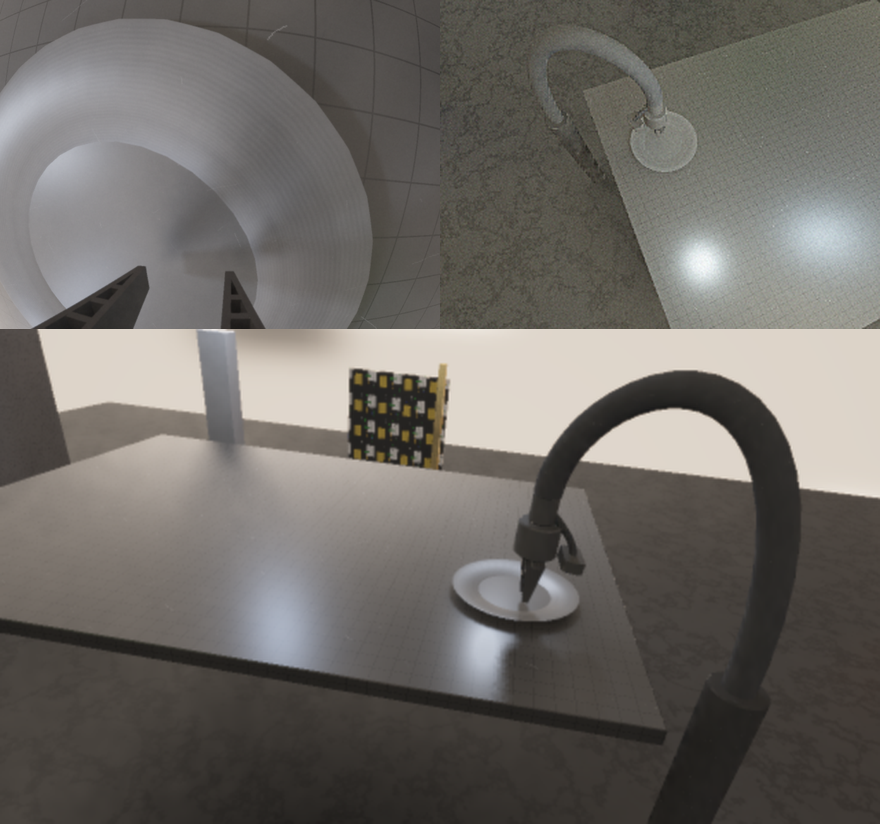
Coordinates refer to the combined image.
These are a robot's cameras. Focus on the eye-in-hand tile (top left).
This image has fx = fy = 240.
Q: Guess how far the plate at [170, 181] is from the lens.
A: 10.3 cm
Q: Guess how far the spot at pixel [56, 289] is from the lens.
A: 12.4 cm
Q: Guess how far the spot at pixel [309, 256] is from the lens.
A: 9.5 cm
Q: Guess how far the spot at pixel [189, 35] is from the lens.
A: 8.1 cm
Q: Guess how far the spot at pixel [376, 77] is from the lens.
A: 9.1 cm
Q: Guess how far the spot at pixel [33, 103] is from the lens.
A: 9.5 cm
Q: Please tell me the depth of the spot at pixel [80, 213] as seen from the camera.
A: 11.0 cm
